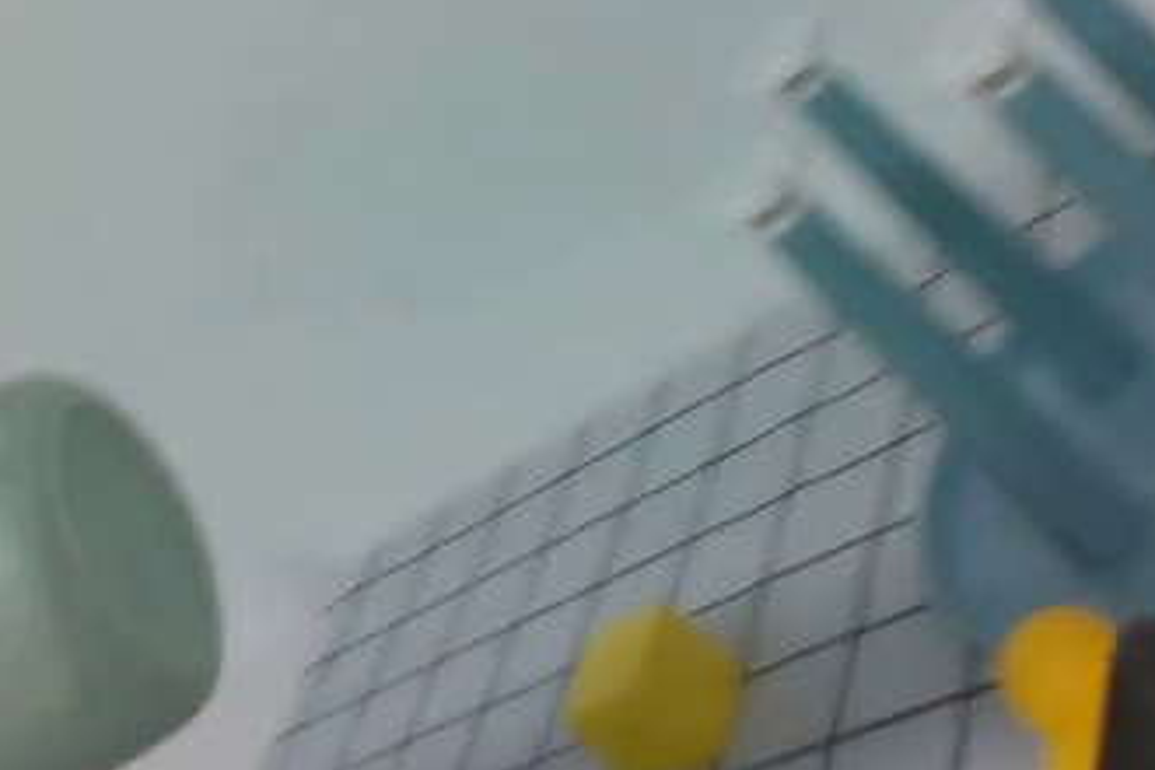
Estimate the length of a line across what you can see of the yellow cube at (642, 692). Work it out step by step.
Actual size ≈ 4.4 cm
Opposite edges: (581, 662), (725, 734)
Apparent size = √((725 - 581)² + (734 - 662)²) = 161 px
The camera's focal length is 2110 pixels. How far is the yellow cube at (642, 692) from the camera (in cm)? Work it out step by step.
Depth = focal length × actual size / apparent size = 2110 × 4.4 / 161 = 57.7 cm
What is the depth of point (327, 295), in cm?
79.7
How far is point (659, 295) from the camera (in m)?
0.737
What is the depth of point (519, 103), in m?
0.708
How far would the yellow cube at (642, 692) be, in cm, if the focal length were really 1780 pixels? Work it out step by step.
Depth = focal length × actual size / apparent size = 1780 × 4.4 / 161 = 48.6 cm
